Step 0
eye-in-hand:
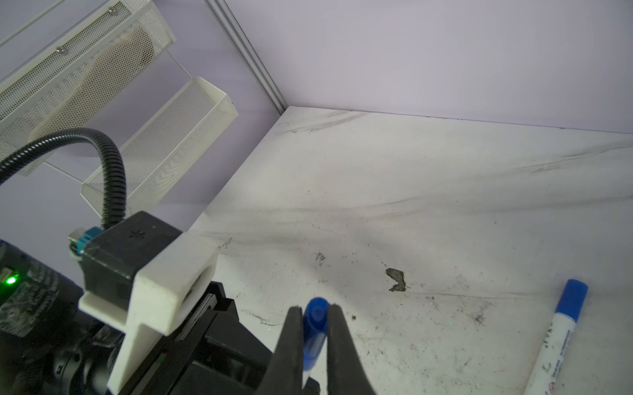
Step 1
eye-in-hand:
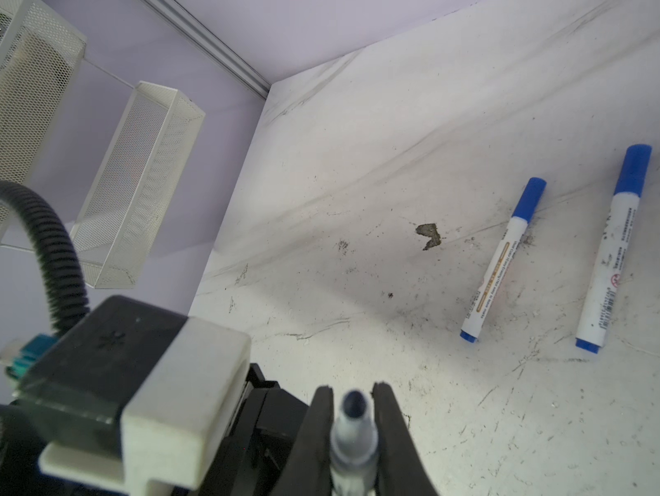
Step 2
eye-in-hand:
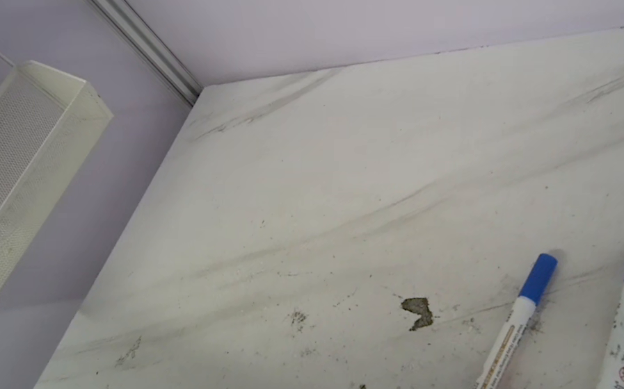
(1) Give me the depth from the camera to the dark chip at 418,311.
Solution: Roughly 0.373 m.
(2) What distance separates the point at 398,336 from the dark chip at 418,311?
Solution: The distance is about 0.025 m.
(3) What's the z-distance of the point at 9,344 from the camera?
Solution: 0.657 m.
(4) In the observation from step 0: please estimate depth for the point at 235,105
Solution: I'd say 0.648 m.
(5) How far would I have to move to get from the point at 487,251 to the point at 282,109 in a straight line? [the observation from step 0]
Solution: About 0.648 m apart.
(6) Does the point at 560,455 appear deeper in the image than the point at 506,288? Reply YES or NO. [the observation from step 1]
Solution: NO
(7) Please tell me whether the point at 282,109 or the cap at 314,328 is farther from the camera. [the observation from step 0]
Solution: The point at 282,109 is more distant.
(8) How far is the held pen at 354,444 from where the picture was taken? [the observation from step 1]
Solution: Roughly 0.067 m.
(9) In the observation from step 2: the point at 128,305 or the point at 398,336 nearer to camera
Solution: Pretty sure it's the point at 398,336.
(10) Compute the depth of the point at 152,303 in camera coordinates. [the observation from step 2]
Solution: Roughly 0.583 m from the viewpoint.
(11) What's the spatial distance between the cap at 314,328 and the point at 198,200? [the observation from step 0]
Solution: Roughly 0.661 m in a straight line.
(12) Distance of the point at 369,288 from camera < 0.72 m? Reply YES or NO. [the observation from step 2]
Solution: YES
